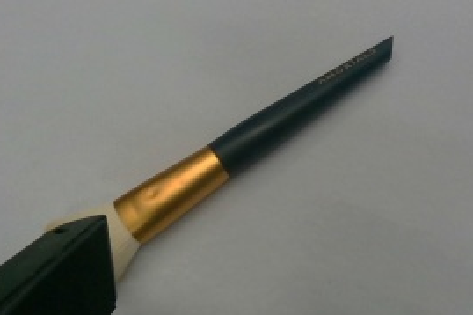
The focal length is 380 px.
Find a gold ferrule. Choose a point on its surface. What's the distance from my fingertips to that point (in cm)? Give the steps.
Where the fingertips would meet: at (295, 233), depth ≈ 11.2 cm
Gold ferrule: at (150, 206), depth ≈ 15.4 cm
Forward = object depth - fingertip depth = 15.4 - 11.2 = 4.2 cm
Right of the fingertips ≈ -5.5 cm
Down from the fingertips ≈ -0.8 cm
Total distance = √(forward² + right² + down²) = √(4.2² + (-5.5)² + (-0.8)²) = 7.0 cm
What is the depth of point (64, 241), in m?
0.076
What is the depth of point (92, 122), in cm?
18.3
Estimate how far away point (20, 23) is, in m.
0.200
